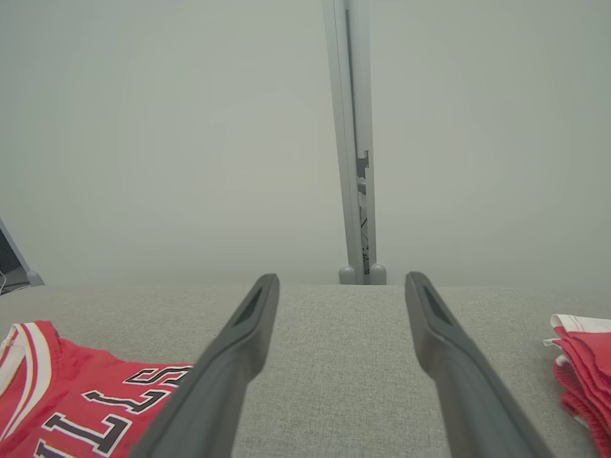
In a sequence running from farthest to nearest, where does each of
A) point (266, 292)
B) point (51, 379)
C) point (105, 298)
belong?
1. point (105, 298)
2. point (51, 379)
3. point (266, 292)

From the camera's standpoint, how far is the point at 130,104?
709 mm

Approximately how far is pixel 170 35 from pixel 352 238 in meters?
0.528

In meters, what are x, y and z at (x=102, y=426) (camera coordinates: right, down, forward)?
(-0.141, 0.137, 0.217)

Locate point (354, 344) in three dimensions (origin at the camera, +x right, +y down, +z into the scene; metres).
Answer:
(0.049, 0.118, 0.308)

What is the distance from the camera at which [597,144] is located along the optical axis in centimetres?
50.4

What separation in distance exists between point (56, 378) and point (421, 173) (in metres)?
0.607

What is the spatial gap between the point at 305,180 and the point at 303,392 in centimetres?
47.8

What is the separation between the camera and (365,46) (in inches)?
22.24

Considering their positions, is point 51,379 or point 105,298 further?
point 105,298

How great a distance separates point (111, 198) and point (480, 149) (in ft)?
2.728

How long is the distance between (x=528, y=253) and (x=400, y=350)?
48.9 cm

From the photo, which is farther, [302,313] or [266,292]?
[302,313]

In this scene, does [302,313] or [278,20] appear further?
[278,20]

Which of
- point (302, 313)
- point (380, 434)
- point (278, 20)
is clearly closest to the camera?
point (380, 434)

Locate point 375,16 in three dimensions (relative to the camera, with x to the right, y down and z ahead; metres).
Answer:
(0.119, -0.361, 0.544)

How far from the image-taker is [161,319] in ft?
1.343

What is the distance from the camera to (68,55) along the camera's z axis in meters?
0.700

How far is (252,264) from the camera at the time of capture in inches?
30.68

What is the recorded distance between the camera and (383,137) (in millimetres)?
608

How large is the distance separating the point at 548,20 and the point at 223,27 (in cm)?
55.0

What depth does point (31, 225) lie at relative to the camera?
90.5 cm

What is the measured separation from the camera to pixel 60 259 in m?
0.929
